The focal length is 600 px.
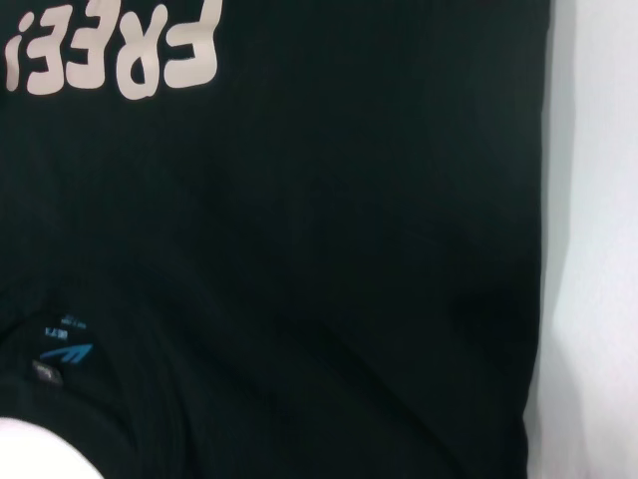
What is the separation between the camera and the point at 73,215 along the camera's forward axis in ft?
1.106

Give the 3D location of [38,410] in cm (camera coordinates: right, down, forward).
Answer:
(-15.6, 9.2, 33.2)

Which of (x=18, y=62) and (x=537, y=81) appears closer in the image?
(x=537, y=81)

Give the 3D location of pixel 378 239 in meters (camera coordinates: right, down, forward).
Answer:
(0.021, -0.001, 0.240)

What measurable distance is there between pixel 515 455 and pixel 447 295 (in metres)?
0.058

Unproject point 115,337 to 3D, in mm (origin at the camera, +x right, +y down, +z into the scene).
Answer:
(-106, 49, 307)

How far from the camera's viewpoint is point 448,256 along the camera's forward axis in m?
0.225

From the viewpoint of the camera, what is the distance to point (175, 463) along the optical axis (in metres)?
0.276

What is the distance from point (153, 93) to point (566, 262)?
22.1 cm

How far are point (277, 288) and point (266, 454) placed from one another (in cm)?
6.9

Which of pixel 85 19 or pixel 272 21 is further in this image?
pixel 85 19

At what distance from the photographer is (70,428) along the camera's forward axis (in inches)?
12.53

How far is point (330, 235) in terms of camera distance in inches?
9.90

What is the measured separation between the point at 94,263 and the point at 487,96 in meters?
0.217

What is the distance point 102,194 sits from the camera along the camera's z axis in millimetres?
327

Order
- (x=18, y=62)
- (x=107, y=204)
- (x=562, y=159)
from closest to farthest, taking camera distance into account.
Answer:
1. (x=562, y=159)
2. (x=107, y=204)
3. (x=18, y=62)

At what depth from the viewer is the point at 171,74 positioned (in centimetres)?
31.0

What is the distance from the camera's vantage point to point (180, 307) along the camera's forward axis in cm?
28.7

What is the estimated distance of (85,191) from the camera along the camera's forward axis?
0.335 m

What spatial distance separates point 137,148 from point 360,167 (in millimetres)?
134

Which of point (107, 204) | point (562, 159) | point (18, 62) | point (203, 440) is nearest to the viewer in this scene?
point (562, 159)

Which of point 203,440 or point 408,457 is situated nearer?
point 408,457

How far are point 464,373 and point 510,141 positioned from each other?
0.085 metres
